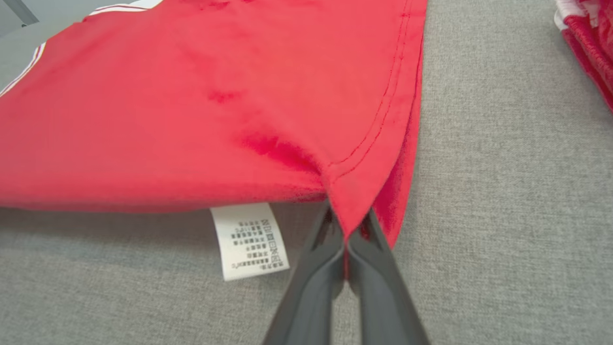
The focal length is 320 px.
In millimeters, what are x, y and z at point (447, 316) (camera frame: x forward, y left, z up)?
(123, -56, -58)

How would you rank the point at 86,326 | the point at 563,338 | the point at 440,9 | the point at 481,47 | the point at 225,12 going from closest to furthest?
the point at 563,338, the point at 86,326, the point at 481,47, the point at 440,9, the point at 225,12

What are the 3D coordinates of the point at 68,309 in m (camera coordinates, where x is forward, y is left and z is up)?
(0.174, 0.125, -0.072)

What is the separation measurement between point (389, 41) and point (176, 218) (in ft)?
0.590

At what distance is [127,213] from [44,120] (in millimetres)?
132

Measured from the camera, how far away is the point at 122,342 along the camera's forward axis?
15.7cm

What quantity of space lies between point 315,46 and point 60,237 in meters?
0.206

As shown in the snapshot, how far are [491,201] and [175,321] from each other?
15.7cm

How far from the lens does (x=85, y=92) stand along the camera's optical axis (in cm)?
27.0

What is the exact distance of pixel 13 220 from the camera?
0.221 metres

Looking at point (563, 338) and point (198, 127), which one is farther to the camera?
point (198, 127)

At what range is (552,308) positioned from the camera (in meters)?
0.114

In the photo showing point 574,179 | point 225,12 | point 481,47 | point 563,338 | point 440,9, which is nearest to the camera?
point 563,338

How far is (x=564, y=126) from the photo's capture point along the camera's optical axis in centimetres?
15.4

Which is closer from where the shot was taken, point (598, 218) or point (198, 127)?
point (598, 218)

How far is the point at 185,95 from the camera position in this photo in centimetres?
23.0

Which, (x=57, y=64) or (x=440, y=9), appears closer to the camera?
(x=440, y=9)

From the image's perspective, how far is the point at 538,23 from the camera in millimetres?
208

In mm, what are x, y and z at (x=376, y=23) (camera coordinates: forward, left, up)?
(240, -53, 113)

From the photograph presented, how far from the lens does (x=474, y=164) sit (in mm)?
154

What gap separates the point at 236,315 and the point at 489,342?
0.348ft

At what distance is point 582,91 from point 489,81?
49mm

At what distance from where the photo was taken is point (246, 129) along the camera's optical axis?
0.187 meters
